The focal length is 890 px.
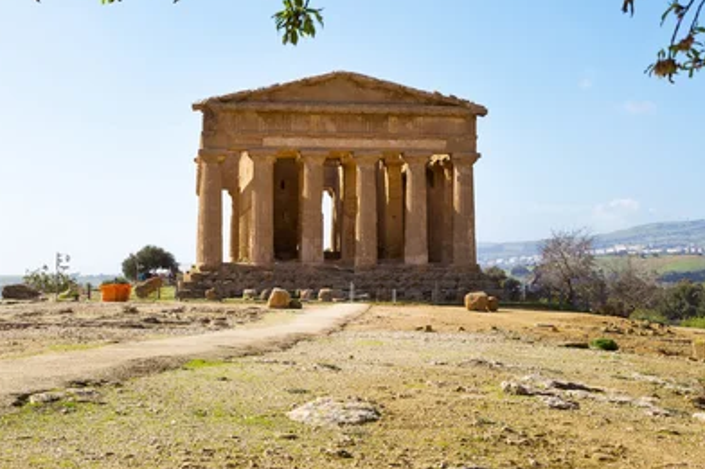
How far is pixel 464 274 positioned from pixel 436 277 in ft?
5.03

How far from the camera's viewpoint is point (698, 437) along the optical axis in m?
8.31

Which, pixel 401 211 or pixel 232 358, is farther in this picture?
pixel 401 211

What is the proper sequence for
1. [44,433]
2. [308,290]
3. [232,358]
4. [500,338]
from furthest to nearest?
[308,290], [500,338], [232,358], [44,433]

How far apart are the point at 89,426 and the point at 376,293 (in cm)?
3321

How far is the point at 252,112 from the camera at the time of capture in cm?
4321

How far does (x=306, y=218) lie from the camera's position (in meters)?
43.8

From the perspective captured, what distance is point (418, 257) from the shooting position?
145 ft

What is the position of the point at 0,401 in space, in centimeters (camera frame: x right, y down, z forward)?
(-318, 151, 808)

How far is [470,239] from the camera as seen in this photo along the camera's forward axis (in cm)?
4451

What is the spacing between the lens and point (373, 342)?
16843 mm

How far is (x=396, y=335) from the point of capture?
1922 cm

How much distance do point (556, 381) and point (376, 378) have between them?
2177mm

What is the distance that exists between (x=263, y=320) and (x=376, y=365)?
11.1 metres

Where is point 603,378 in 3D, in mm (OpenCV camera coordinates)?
(3495, 1999, 12567)

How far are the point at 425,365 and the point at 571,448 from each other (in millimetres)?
5331

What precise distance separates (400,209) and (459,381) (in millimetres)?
38930

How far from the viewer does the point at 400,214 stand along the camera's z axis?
49742 mm

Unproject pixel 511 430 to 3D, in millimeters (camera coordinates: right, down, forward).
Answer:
(1380, 1697, 7842)

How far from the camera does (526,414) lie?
28.8 feet

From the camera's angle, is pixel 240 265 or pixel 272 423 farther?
pixel 240 265

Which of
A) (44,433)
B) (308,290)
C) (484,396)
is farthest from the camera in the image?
(308,290)
